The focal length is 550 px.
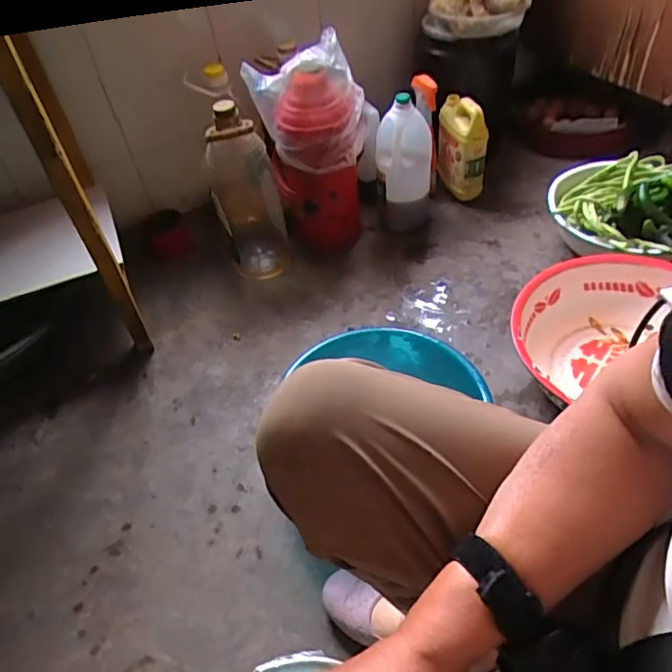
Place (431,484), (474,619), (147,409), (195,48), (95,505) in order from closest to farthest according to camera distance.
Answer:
(474,619)
(431,484)
(95,505)
(147,409)
(195,48)

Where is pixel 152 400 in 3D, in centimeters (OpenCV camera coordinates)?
(-32.5, 11.4, 96.5)

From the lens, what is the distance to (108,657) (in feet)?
2.274

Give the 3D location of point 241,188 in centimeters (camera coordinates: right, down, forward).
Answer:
(-20.0, -31.0, 114.8)

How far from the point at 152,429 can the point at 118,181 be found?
0.617 m

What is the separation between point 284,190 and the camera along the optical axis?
1.171 metres

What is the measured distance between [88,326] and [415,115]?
791mm

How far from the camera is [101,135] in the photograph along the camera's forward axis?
1.165m

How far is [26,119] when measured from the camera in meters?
0.718

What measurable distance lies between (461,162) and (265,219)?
467 mm

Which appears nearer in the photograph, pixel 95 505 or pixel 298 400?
pixel 298 400

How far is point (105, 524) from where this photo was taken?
0.812 meters

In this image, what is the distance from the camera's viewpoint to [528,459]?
1.166ft

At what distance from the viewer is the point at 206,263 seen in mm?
1182

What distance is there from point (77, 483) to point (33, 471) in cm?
7.7

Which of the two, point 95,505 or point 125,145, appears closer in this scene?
point 95,505

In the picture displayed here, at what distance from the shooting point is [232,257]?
118.1 centimetres

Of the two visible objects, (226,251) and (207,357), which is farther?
(226,251)

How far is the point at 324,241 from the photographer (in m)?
1.246

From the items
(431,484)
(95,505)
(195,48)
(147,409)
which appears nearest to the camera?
(431,484)

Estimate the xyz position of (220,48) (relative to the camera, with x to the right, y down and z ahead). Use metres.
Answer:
(-0.245, -0.613, 1.162)

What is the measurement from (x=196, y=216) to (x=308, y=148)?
0.309 m

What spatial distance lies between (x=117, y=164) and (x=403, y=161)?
2.058ft
